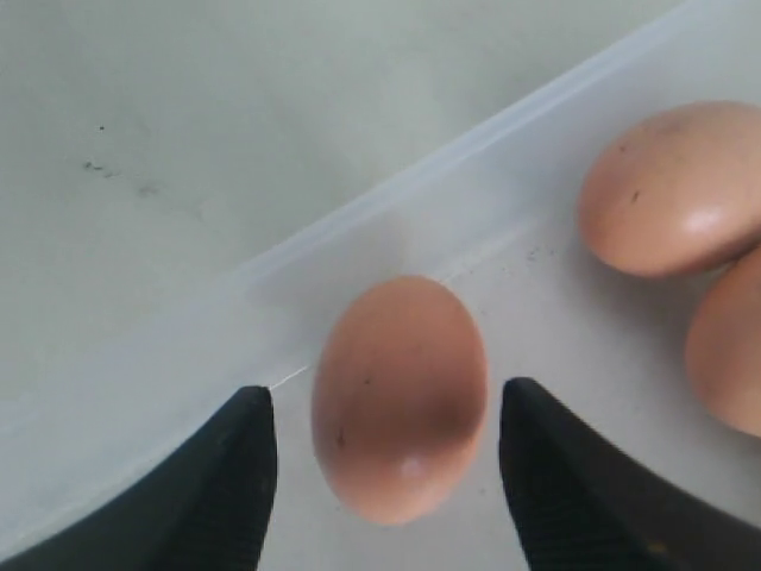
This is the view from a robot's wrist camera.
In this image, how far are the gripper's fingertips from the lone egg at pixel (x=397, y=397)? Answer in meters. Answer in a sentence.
The distance separating the lone egg at pixel (x=397, y=397) from the fingertips is 0.006 m.
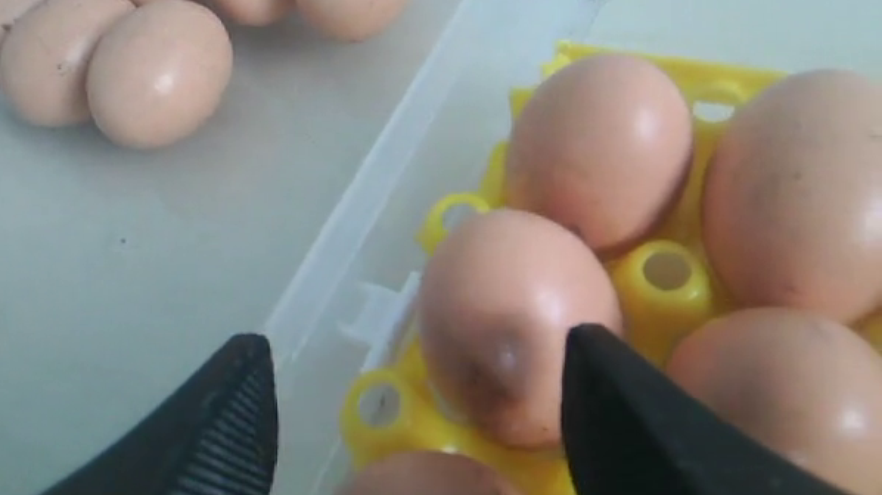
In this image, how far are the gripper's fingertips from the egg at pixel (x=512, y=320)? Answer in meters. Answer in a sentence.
The distance separating the egg at pixel (x=512, y=320) from the fingertips is 0.025 m.
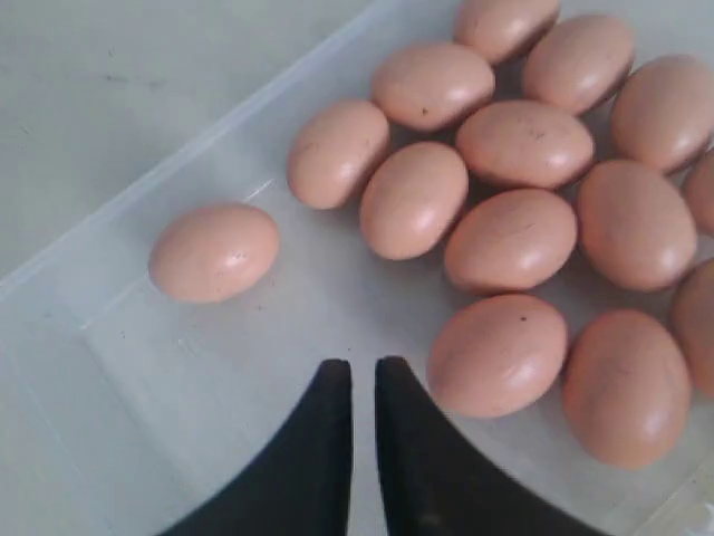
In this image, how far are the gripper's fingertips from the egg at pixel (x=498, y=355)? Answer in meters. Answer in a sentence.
The distance separating the egg at pixel (x=498, y=355) from the fingertips is 0.095 m.
